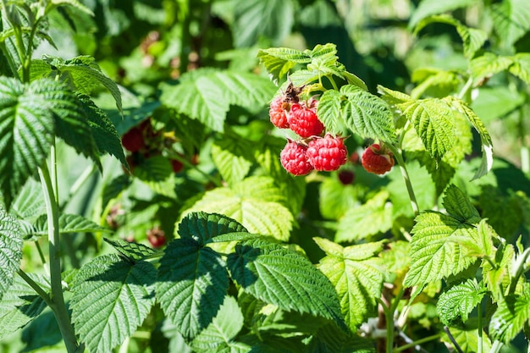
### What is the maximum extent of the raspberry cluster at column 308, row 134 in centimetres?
around 4.3 cm

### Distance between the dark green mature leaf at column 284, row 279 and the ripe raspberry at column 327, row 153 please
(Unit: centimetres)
around 6.5 cm

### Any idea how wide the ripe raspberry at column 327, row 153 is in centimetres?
around 1.9 cm

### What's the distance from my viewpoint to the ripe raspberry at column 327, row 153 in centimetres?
around 43.1 cm

